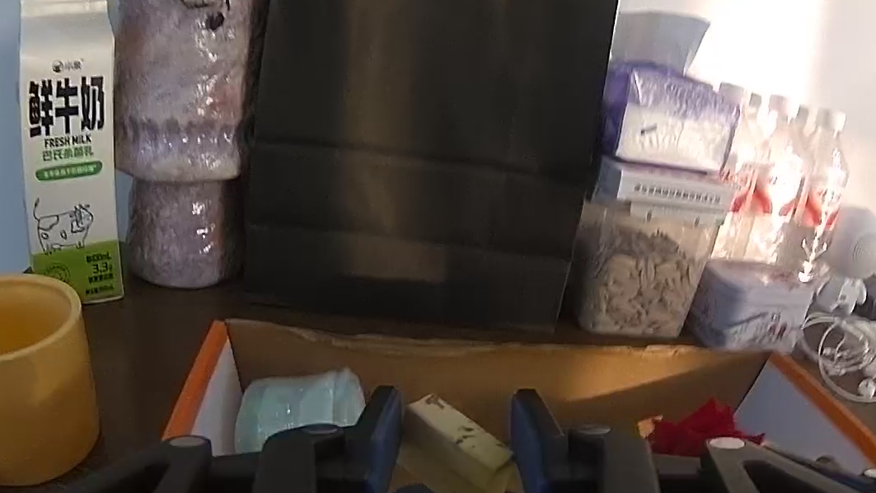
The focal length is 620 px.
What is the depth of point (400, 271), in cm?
47.1
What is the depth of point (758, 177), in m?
0.545
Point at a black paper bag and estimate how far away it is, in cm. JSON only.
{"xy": [437, 37], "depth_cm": 42.4}
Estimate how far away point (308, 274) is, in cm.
46.7
